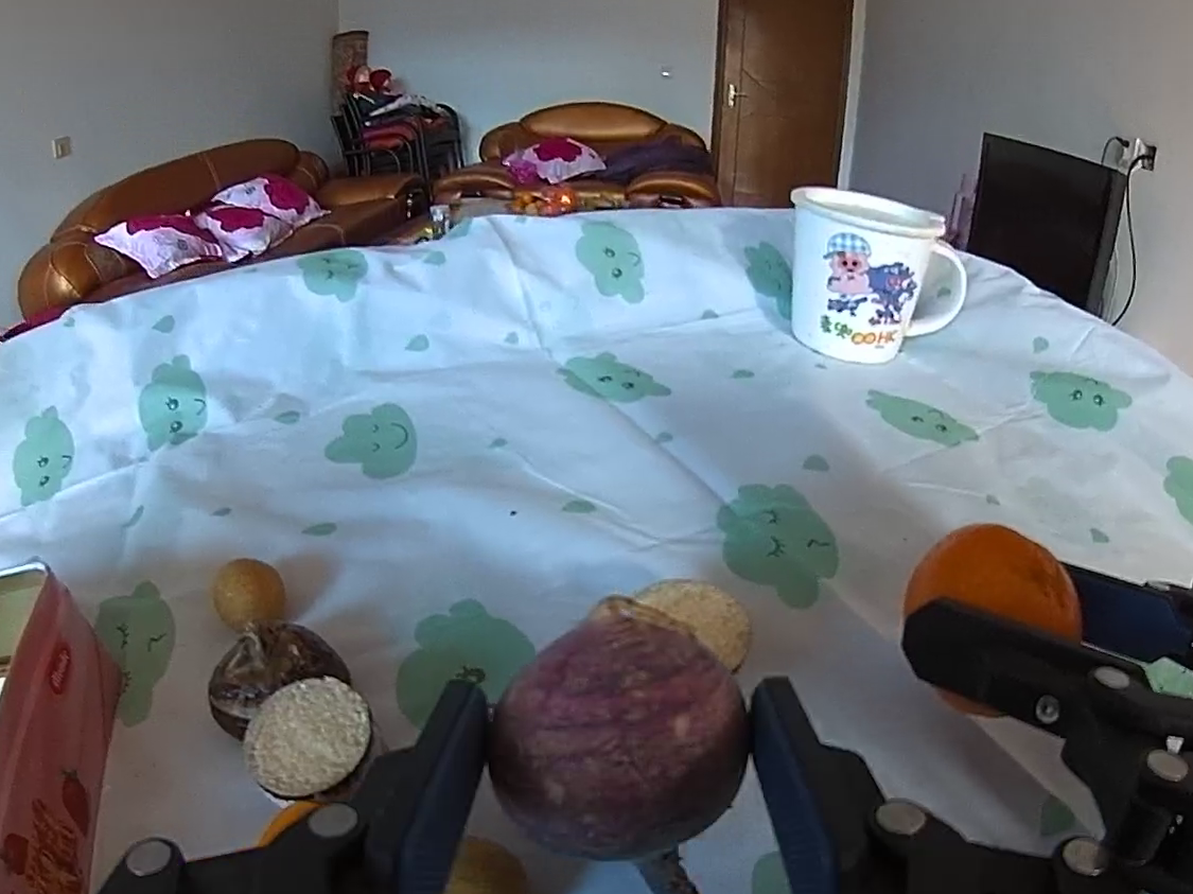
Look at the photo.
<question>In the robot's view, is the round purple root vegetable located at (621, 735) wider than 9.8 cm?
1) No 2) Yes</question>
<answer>1</answer>
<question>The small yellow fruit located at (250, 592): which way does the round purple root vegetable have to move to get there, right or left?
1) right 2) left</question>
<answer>2</answer>
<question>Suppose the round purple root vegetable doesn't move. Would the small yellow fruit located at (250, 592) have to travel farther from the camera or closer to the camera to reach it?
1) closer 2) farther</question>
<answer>1</answer>
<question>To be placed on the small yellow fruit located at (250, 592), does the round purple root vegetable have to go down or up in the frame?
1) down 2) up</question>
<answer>2</answer>
